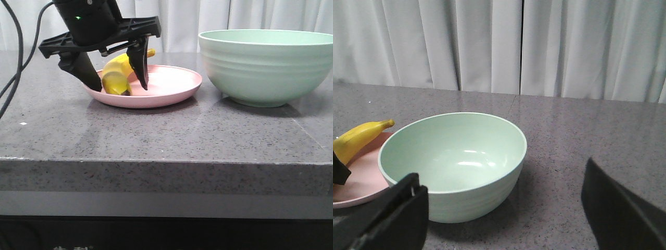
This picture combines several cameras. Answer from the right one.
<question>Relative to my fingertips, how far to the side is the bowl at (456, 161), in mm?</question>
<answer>About 77 mm to the left, I think.</answer>
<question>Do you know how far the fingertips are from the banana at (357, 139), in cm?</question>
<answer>approx 44.5 cm</answer>
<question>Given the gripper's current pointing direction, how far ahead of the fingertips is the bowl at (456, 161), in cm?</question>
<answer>Close to 28.8 cm.</answer>
